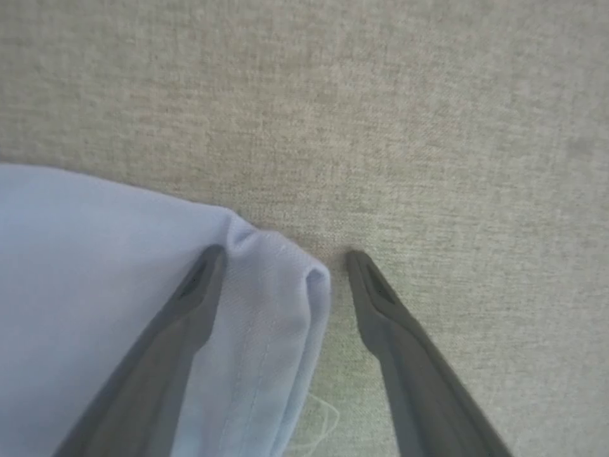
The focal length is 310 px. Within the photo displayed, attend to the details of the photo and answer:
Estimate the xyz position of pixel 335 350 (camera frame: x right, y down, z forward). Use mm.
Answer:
(10, 39, 101)

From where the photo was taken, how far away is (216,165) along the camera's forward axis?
3.12 inches

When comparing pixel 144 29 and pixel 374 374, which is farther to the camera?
pixel 374 374

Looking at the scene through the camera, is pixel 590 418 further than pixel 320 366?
Yes

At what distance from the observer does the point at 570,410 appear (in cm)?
13.9

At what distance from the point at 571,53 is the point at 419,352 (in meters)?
0.103

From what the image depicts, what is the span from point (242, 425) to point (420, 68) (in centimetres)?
11.9

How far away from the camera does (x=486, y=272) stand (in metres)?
0.108

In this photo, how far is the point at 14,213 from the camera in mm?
70

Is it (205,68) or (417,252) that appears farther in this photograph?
(417,252)

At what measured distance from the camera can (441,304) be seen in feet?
0.350

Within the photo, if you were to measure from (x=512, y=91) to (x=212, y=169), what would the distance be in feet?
0.296

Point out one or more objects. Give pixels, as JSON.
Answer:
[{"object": "loose white thread", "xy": [337, 415]}]

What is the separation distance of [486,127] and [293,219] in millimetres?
63

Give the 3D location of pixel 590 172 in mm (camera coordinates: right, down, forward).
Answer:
(96, -19, 111)

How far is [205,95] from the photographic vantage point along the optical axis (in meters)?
0.075

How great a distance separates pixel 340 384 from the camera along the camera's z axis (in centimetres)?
10.5

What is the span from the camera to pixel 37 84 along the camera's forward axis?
65mm
